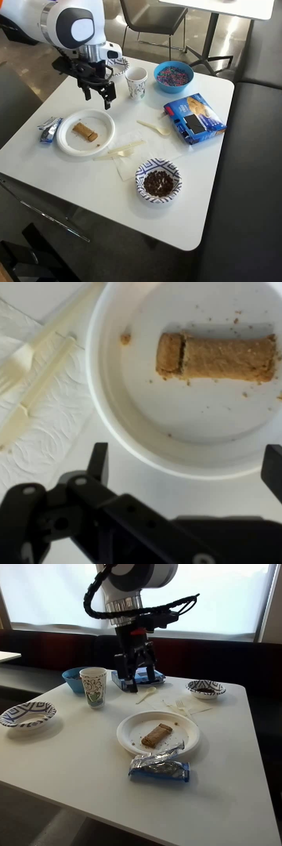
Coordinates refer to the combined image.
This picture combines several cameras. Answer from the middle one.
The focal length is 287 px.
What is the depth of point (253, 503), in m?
0.282
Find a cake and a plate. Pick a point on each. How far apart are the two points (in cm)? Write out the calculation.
Cake: pixel (222, 358), depth ≈ 25.0 cm
Plate: pixel (210, 415), depth ≈ 27.2 cm
Offset across the image ≈ 4.9 cm
Depth offset = 27.2 - 25.0 = 2.2 cm
Total distance = √(offset across the image² + depth offset²) = √(4.9² + 2.2²) = 5.4 cm
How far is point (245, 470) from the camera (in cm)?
25.8
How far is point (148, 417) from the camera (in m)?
0.277
